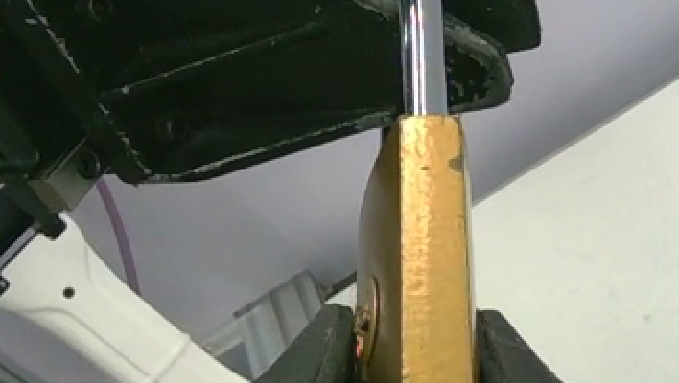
- Does the surface at <263, 50> fall at a range of less than 0.3 metres from the camera? (yes/no)
= Yes.
- Range to the surface at <572, 135> in m? A rough figure will do. Just the number.
= 0.88
- the surface at <68, 117> further from lens than the surface at <142, 313>
(yes/no)
= No.
- Estimate depth: the surface at <599, 261>. (in m) A rough figure will do. Just the number.
= 0.70
- Could you estimate how far the surface at <292, 73> is from the camera in m? A rough figure will do. Just the number.
= 0.16
- Need depth of the surface at <236, 138> from the camera. (in m) A rough figure will do. Just the number.
= 0.18
- Give me the direct distance from the surface at <263, 50> to the surface at <572, 135>. (in m) A rough figure will do. Just the number.
= 0.76
